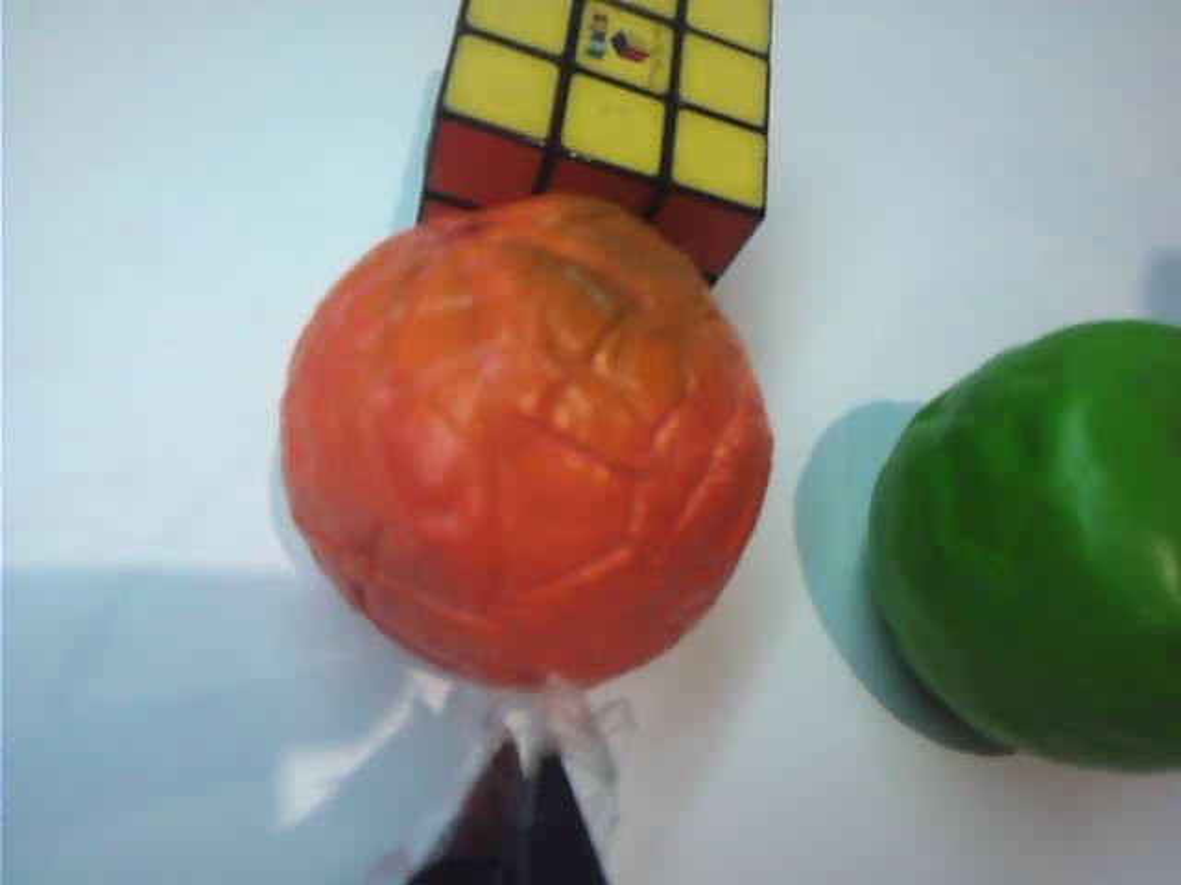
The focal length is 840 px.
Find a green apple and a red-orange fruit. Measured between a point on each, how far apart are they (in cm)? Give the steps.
Green apple: at (1043, 542), depth ≈ 13.1 cm
Red-orange fruit: at (526, 445), depth ≈ 9.8 cm
Offset across the image ≈ 7.9 cm
Depth offset = 13.1 − 9.8 = 3.3 cm
Distance = √(offset across the image² + depth offset²) = √(7.9² + 3.3²) = 8.6 cm
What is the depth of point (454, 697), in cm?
15.1
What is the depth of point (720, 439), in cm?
10.8
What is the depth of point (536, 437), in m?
0.098
